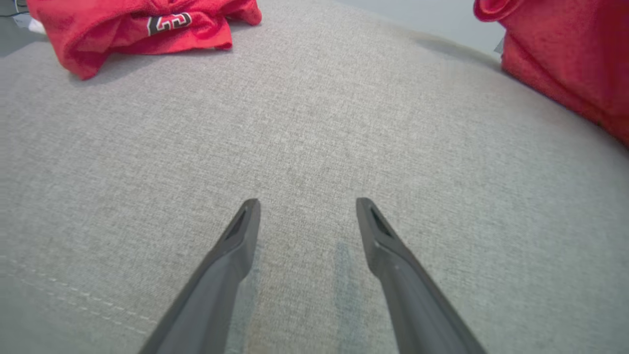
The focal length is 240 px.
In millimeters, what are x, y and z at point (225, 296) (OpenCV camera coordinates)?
(-26, 32, 69)

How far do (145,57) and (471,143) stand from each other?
26.2 centimetres

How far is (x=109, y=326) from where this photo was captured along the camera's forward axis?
102 millimetres

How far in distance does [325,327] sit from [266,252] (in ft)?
0.149

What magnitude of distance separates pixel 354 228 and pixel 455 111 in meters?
0.145

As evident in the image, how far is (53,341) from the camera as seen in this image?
0.321ft

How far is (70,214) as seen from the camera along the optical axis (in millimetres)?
121

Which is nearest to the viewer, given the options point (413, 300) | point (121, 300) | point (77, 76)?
point (413, 300)

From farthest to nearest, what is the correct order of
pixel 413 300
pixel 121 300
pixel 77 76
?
pixel 77 76 > pixel 121 300 > pixel 413 300

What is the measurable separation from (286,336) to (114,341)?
7.5cm

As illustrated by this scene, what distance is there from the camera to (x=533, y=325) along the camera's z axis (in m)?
0.122

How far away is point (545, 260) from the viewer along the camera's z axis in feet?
0.455

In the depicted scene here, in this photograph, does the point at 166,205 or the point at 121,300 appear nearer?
the point at 121,300

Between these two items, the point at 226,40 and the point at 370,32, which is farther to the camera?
the point at 370,32

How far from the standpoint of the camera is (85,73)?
0.528ft

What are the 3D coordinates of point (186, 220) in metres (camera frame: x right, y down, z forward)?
(-0.067, 0.017, 0.126)

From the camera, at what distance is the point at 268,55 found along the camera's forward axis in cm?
20.7

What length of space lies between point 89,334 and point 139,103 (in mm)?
136

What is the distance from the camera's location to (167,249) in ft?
0.388

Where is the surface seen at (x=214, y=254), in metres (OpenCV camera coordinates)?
(-0.031, 0.021, 0.075)

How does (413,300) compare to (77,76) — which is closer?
(413,300)

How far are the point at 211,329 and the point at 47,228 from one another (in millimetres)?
126

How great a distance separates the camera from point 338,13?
1.016 ft
